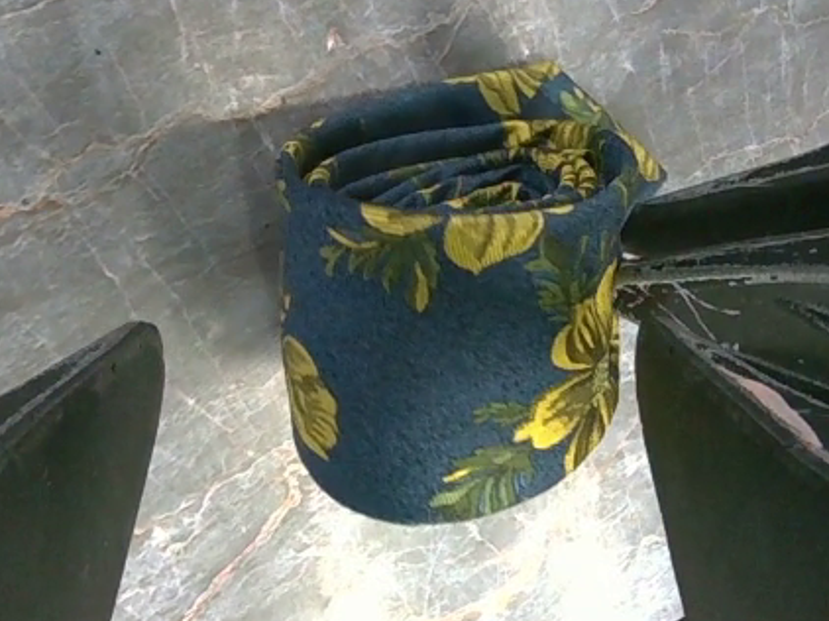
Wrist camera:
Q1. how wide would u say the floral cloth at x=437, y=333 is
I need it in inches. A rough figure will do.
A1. 2 inches

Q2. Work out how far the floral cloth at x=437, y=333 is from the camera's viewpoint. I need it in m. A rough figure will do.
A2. 0.14 metres

